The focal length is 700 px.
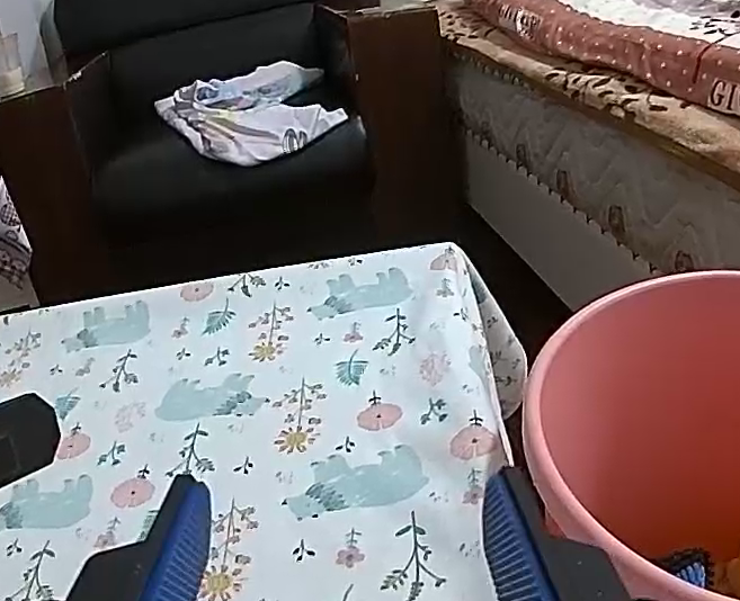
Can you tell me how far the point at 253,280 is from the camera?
0.464 meters

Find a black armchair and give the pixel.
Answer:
[220, 75]

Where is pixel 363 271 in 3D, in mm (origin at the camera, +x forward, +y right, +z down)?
(460, -4, -19)

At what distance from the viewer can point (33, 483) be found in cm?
32.8

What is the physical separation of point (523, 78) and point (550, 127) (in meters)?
0.091

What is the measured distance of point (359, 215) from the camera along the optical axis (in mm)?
1366

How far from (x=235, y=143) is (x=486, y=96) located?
46.9 cm

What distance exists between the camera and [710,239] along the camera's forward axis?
670 mm

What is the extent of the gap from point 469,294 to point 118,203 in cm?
98.1

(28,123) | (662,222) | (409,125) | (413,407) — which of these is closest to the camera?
(413,407)

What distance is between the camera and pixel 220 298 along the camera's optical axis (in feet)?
1.493

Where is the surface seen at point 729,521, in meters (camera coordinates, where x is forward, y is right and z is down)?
(0.378, 0.226, 0.137)

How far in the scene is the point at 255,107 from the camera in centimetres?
136.1

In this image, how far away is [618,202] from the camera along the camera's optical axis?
0.844 meters

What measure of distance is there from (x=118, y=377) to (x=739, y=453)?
37.6 centimetres

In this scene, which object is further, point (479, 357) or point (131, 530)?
point (479, 357)

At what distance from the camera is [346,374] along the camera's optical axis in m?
0.379

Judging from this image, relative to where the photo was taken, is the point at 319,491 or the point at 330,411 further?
the point at 330,411
